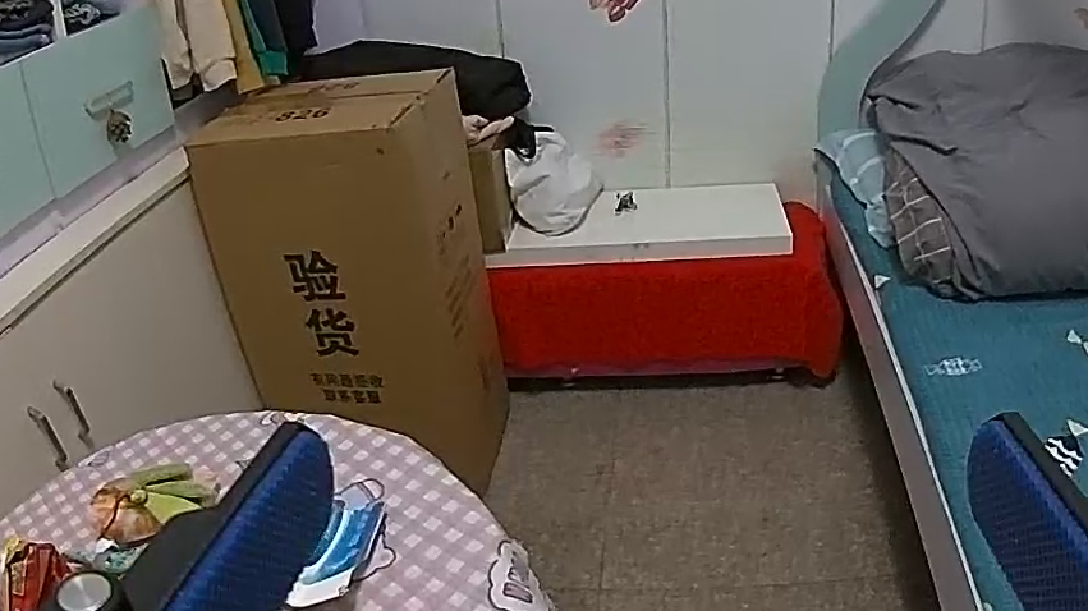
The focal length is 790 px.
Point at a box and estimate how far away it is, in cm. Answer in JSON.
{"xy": [486, 161], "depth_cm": 168.9}
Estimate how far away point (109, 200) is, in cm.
116.0
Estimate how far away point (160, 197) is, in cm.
120.0
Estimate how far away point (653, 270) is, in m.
1.704
